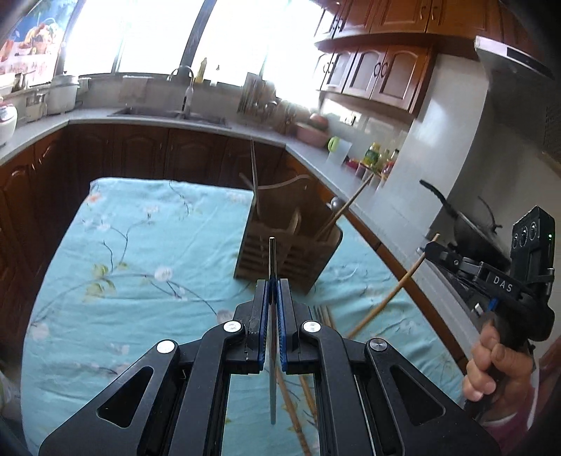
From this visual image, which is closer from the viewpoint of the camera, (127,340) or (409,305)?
(127,340)

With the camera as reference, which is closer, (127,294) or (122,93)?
(127,294)

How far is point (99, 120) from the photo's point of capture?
81.8cm

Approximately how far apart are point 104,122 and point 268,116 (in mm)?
1163

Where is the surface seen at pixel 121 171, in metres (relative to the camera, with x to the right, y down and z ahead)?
(-0.906, -0.358, 1.058)

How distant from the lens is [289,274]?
1.184 feet

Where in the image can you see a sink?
(168, 114)

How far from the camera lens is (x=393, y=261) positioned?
1.869 ft

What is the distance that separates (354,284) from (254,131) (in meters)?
1.206

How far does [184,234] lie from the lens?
41.1cm

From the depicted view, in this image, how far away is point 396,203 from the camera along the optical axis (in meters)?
0.897

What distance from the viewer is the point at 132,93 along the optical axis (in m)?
1.155

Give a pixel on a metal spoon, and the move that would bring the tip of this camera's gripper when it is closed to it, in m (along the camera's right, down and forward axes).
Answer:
[337,202], offset (0.120, -0.084, 0.239)

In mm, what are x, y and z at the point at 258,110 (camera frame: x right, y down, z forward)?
(-84, -886, 1425)

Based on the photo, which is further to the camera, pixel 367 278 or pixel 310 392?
pixel 367 278

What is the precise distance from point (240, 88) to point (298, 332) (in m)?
1.834

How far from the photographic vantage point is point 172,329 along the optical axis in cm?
24.8

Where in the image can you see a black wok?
(469, 224)

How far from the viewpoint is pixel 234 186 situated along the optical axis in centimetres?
137.7

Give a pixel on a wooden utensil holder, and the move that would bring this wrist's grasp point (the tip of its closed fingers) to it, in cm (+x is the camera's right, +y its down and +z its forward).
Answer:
(287,252), offset (2.6, -0.1, 20.3)

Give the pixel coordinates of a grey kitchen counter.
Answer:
(351, 182)

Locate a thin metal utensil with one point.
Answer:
(271, 259)

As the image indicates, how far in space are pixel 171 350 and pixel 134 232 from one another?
14.83 inches
